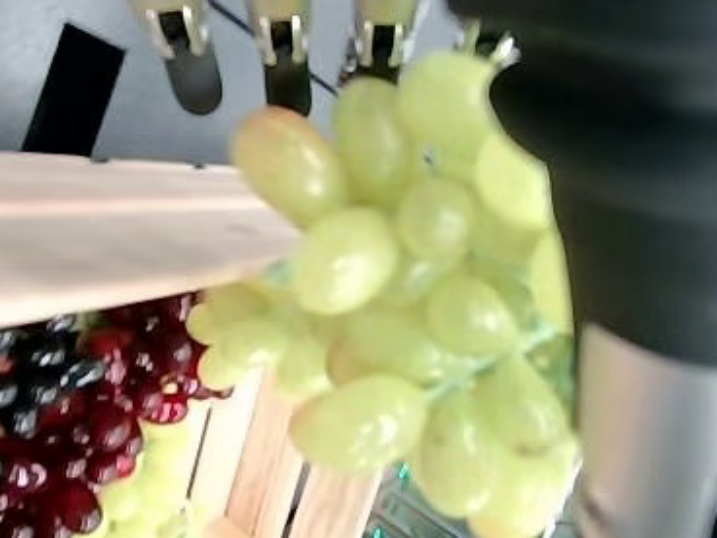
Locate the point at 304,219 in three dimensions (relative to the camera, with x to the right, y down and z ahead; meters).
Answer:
(-0.014, -0.013, 0.158)

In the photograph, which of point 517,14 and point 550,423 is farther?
point 550,423

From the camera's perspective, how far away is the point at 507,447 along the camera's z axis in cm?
14.1

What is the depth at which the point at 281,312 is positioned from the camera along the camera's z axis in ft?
0.613

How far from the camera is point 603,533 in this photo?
7.5cm

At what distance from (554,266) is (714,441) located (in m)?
0.079

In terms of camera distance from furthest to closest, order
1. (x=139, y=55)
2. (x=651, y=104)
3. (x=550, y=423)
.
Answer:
1. (x=139, y=55)
2. (x=550, y=423)
3. (x=651, y=104)

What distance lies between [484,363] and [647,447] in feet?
0.262

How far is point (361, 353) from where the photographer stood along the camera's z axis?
15.4cm

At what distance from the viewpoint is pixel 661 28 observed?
0.047 metres

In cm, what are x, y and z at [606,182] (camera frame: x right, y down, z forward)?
(2.2, -0.8, 5.4)

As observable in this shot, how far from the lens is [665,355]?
60 millimetres

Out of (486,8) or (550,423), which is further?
(550,423)

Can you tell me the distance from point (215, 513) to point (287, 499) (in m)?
0.061

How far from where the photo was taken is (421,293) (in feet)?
0.492

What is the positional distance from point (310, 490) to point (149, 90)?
299 millimetres

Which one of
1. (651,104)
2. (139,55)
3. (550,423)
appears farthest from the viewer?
(139,55)

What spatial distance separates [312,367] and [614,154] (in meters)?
0.133

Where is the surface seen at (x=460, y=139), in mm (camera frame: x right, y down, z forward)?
(24, -31, 146)

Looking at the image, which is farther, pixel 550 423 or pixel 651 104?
pixel 550 423

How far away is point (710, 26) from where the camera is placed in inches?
1.77

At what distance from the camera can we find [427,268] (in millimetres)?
149
